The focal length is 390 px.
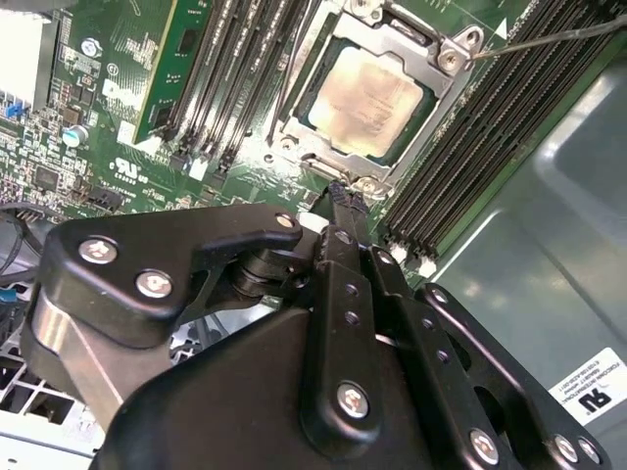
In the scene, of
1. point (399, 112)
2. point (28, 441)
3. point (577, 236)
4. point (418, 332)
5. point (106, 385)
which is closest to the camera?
point (106, 385)

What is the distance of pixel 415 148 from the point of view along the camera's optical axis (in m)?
0.197

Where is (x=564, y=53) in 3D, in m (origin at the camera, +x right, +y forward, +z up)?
(0.113, 0.171, 0.080)

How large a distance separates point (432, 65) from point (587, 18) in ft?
0.215

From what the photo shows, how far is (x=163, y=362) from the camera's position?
0.068 m

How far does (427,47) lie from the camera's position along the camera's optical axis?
171 mm

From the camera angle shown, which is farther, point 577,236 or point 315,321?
point 577,236

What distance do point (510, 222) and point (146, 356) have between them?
7.34 inches

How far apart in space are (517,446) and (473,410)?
23 mm

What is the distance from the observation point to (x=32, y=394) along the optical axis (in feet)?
0.689

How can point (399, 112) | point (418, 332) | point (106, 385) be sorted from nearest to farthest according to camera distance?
point (106, 385) < point (418, 332) < point (399, 112)

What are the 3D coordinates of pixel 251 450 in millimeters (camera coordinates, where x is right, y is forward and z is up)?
(-8, 53, -30)

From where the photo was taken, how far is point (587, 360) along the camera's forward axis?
0.135 meters

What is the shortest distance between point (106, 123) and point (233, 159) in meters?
0.065

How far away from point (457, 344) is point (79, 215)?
0.695 feet

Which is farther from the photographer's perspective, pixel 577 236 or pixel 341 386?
pixel 577 236

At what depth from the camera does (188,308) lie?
0.302ft

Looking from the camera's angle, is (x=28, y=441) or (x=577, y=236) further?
(x=28, y=441)

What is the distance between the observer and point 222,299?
0.339 feet

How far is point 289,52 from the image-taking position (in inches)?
6.81

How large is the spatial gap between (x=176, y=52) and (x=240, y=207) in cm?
8.5

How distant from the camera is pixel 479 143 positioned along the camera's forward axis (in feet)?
0.644

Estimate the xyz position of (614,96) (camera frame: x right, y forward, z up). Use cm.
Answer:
(13.7, 17.3, 6.2)
